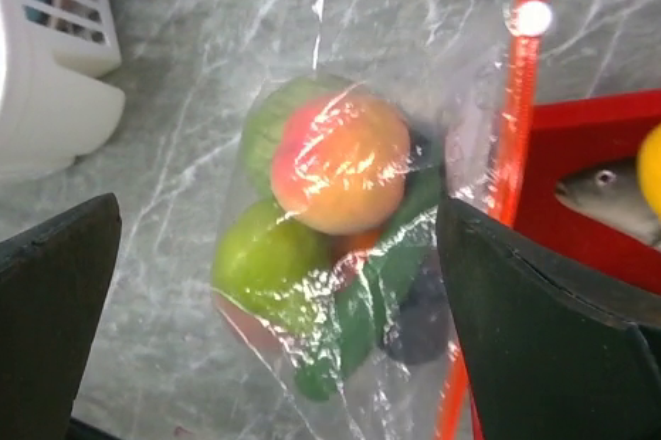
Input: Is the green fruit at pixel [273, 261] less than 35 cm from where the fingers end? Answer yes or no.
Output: Yes.
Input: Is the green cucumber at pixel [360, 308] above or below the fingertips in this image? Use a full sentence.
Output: The green cucumber at pixel [360, 308] appears below the fingertips in the image.
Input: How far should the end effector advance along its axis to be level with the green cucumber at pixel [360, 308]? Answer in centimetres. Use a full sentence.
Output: Looking down the gripper's axis, the fingertips are behind the green cucumber at pixel [360, 308] by 4.5 cm.
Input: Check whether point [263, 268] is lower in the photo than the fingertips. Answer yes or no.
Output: Yes.
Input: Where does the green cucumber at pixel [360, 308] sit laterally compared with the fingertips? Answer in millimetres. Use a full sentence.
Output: The left/right gap between the gripper fingers and the green cucumber at pixel [360, 308] measures 41 mm to the right.
